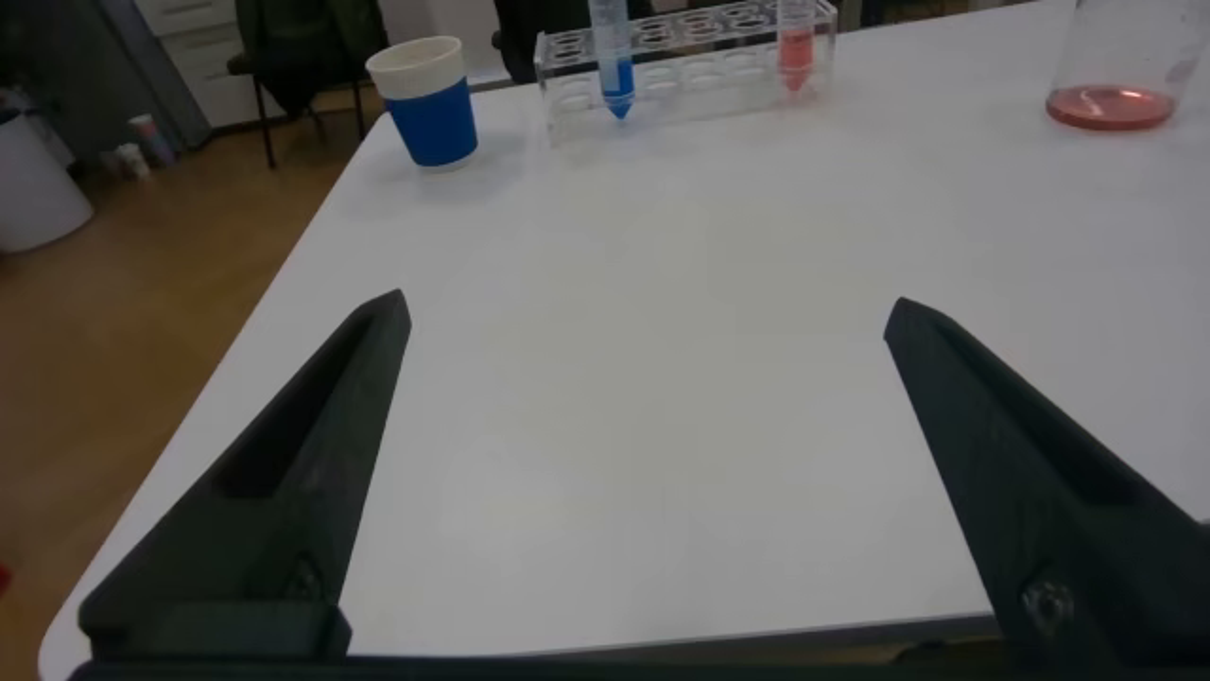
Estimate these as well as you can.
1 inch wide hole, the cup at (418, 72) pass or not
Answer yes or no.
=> no
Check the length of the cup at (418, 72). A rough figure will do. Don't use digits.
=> four inches
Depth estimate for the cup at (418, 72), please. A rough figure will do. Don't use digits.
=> eighteen inches
